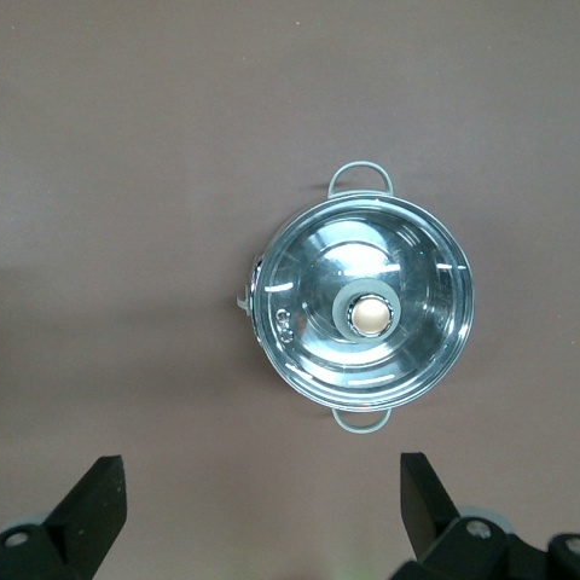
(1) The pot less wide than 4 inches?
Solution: Nope.
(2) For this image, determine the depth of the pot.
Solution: 18.3 inches.
